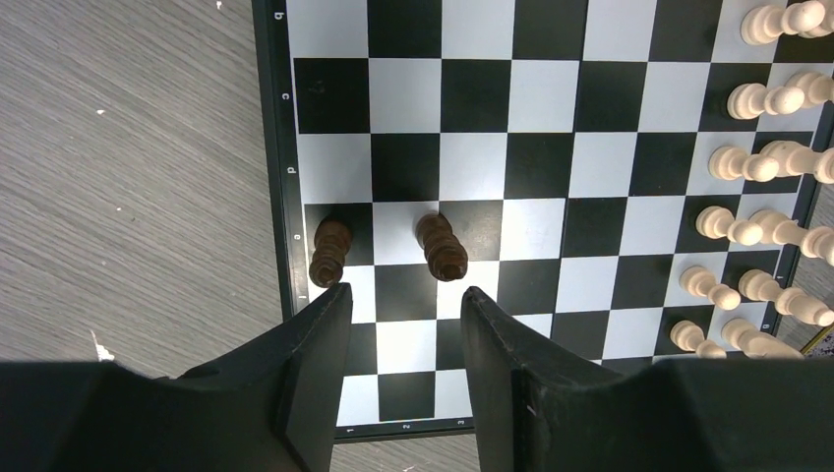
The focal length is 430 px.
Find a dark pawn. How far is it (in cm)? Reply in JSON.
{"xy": [446, 258], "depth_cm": 15.8}
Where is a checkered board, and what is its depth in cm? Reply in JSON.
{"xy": [522, 115], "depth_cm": 19.5}
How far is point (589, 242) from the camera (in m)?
0.22
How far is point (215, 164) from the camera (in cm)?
20.4
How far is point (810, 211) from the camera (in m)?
0.23
